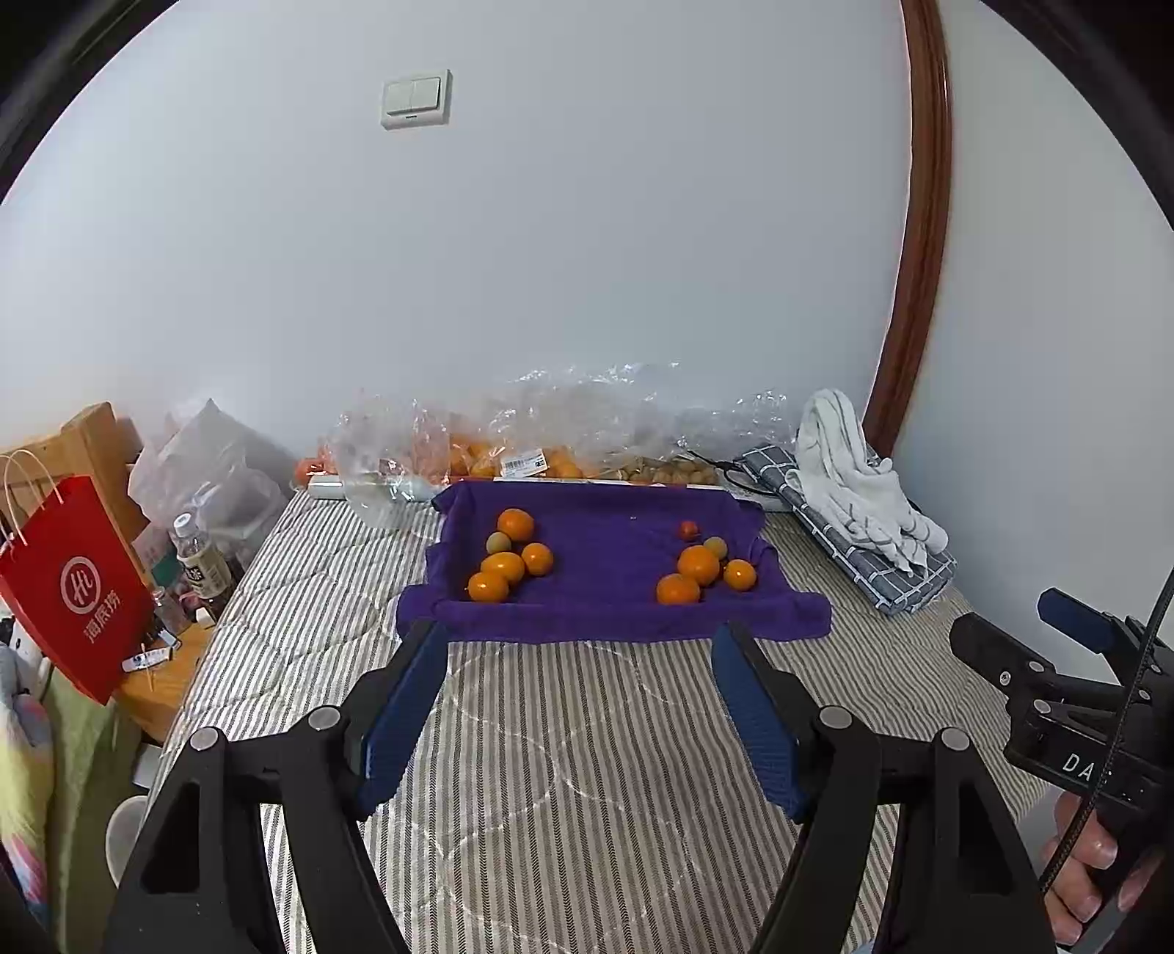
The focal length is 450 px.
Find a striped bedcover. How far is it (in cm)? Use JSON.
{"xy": [577, 803], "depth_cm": 25.1}
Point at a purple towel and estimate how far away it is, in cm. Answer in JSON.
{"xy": [613, 538], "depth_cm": 50.0}
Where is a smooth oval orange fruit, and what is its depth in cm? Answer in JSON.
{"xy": [674, 588], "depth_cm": 40.0}
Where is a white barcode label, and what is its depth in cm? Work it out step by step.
Position in the image: (532, 461)
Endpoints: (501, 469), (545, 459)
Apparent size = √((545 − 501)² + (469 − 459)²) = 45 px
True size ≈ 5.9 cm
Distance from the camera = focal length × true size / apparent size = 450 × 5.9 / 45 = 59.0 cm
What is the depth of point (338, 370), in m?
0.566
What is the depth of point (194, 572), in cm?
41.6
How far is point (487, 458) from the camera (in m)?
0.576
